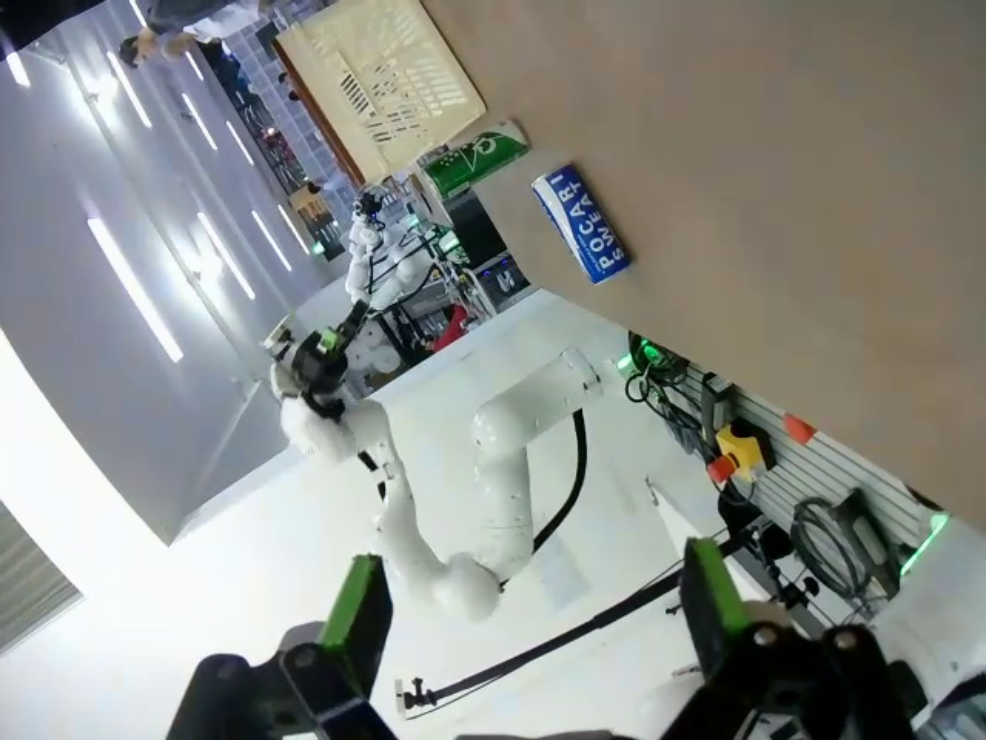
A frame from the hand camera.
<question>real length of the blue can at (563, 193)?
A. 0.246 m
B. 0.131 m</question>
<answer>B. 0.131 m</answer>
